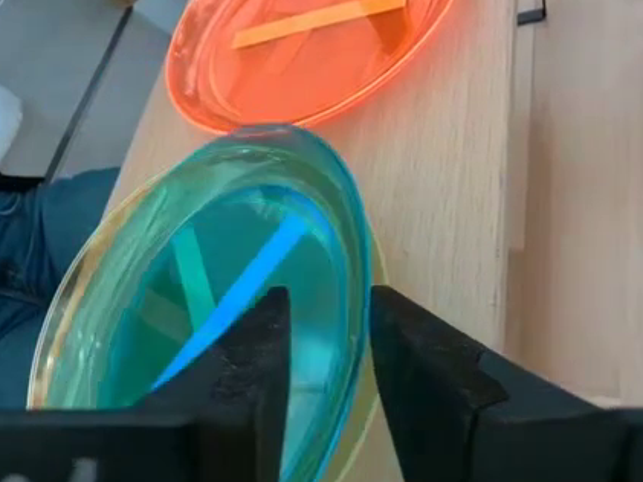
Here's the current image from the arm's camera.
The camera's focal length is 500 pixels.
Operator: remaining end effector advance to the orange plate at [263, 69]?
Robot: 15.8 centimetres.
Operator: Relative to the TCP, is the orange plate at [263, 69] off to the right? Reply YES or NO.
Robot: NO.
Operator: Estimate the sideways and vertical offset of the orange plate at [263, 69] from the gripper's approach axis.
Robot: Left by 2.3 centimetres; up by 4.0 centimetres.
